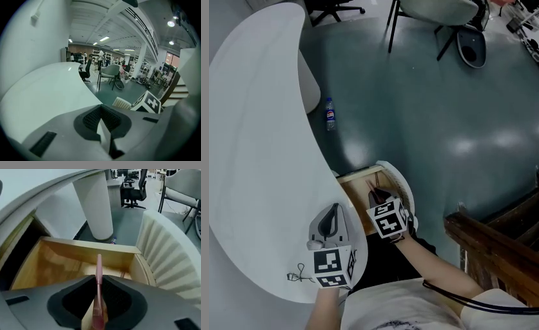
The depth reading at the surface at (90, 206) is 58.2 cm.
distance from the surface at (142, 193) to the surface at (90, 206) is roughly 122.0 cm
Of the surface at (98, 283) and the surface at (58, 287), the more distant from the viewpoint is the surface at (98, 283).
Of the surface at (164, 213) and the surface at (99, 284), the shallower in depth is the surface at (99, 284).
